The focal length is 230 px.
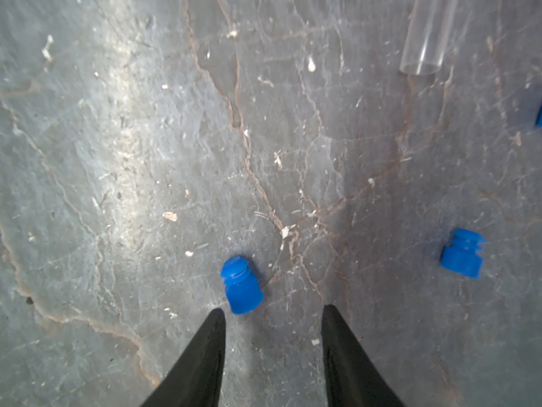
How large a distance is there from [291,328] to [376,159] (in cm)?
9.3

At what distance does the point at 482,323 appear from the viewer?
0.14m

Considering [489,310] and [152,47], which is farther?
[489,310]

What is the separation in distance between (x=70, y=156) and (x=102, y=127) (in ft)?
0.06

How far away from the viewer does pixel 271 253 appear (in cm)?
11.4

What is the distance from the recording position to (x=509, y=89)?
0.358 feet

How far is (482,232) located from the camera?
126 mm

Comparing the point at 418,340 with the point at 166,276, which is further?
the point at 418,340

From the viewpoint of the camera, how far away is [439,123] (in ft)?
0.36

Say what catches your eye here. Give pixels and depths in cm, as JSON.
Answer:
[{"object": "loose stopper", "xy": [242, 285], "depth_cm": 10.9}, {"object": "open tube", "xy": [422, 45], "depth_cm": 9.9}]

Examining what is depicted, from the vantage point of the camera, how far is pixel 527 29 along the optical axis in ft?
0.34

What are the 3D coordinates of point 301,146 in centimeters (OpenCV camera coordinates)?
(1.4, -2.4, 10.4)

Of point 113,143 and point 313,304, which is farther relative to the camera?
point 313,304

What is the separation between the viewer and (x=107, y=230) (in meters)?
0.10

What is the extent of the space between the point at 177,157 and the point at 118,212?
3.6 centimetres

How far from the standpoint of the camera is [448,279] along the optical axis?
0.13 m

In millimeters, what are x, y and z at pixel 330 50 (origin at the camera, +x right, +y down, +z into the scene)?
(26, -61, 96)

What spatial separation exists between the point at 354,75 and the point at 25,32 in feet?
0.42
